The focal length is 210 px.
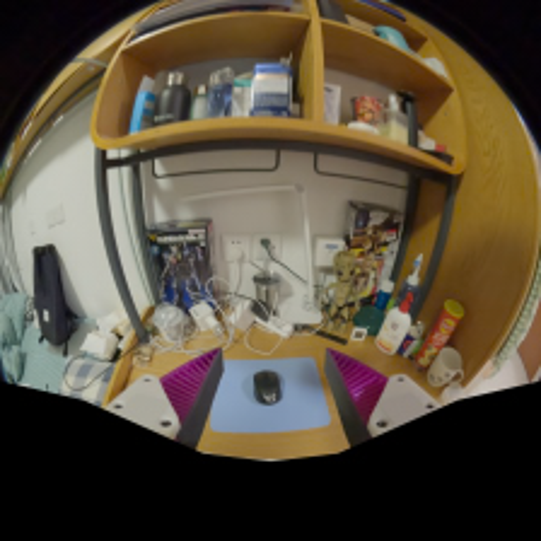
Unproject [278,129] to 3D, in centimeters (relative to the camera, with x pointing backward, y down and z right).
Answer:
(-28.0, -22.2, 1.3)

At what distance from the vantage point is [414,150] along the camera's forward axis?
0.28 metres

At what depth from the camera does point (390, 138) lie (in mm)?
280

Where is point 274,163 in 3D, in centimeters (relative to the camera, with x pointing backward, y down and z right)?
(-54.3, -30.1, 0.9)

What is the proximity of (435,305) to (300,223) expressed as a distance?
1.705 feet

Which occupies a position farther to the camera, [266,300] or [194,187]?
[266,300]

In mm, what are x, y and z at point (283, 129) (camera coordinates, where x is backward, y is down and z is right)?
(-279, -221, 20)

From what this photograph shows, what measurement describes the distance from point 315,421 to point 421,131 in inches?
29.72

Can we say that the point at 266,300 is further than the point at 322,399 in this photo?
Yes

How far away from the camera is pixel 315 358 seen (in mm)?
540

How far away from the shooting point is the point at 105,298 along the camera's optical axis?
724 mm

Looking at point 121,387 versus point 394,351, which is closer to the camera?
point 121,387

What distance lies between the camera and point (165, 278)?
609 millimetres

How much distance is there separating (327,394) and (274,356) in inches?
7.24

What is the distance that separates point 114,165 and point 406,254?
0.95 metres

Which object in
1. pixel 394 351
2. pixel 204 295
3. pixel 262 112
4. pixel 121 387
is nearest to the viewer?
pixel 262 112

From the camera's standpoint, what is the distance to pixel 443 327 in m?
0.39

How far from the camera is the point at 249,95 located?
28.5 centimetres

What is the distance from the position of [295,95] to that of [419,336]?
2.505 feet

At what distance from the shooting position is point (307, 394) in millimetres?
437

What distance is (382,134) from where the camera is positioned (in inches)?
11.84

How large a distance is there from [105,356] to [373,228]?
1001mm

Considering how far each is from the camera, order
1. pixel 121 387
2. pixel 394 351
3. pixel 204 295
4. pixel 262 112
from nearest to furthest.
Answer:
pixel 262 112, pixel 121 387, pixel 394 351, pixel 204 295
